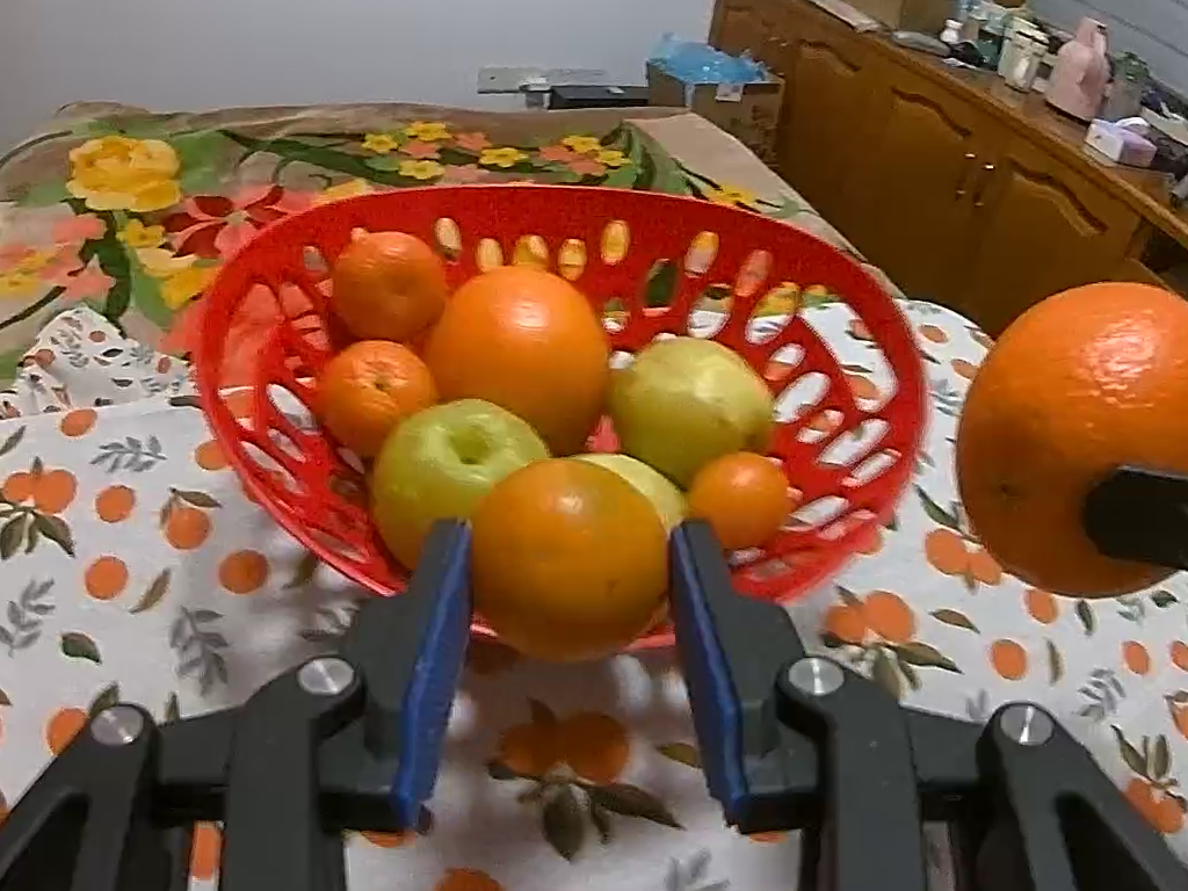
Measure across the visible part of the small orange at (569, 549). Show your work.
Real span ≈ 3.4 cm
Edge pixels: (569, 458), (569, 661)
Span in pixels = 661 − 458 = 203 px
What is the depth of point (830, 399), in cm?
26.3
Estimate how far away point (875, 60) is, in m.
1.519
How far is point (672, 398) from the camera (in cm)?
25.1
